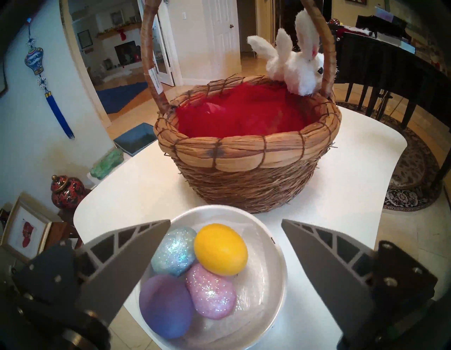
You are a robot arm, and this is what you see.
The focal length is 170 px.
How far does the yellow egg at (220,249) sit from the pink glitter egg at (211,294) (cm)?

about 3.9cm

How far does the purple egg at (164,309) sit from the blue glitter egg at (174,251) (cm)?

about 5.1cm

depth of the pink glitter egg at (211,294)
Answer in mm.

about 131mm

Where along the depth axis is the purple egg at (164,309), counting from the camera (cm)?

about 11.0cm

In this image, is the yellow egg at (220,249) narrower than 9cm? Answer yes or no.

yes

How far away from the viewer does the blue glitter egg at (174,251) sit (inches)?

about 6.0in

